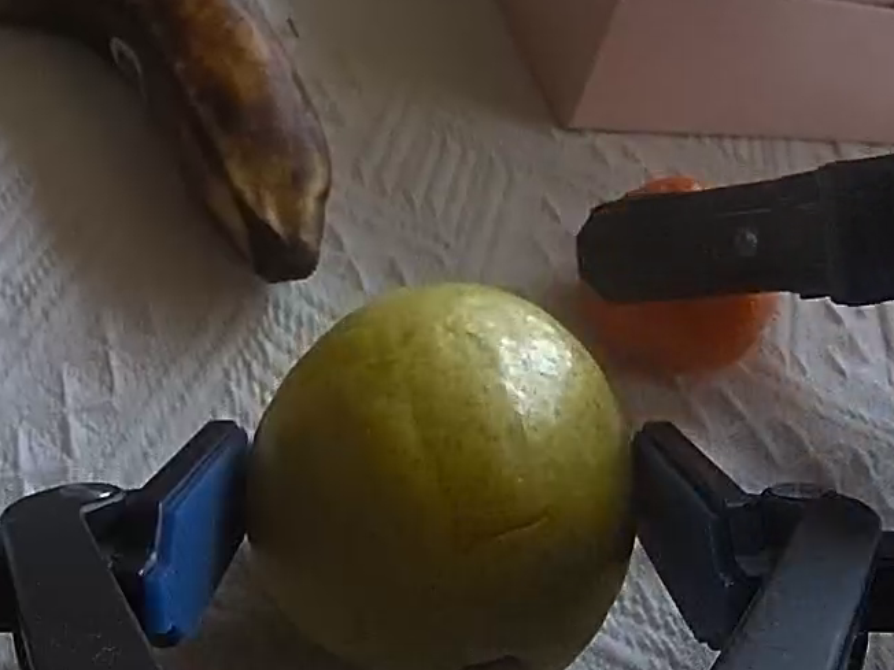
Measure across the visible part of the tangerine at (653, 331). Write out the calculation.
Actual span ≈ 3.9 cm
Opposite edges: (588, 328), (759, 336)
Span in the image = sqrt((759 - 588)^2 + (336 - 328)^2) = 171 px
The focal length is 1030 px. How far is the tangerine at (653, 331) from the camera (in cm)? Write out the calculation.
Distance = focal length * actual span / span in the image = 1030 * 3.9 / 171 = 23.5 cm
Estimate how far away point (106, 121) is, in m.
0.251
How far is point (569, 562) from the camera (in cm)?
11.8
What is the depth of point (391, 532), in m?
0.115
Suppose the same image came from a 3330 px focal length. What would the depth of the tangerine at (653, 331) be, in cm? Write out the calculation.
Distance = focal length * actual span / span in the image = 3330 * 3.9 / 171 = 75.9 cm
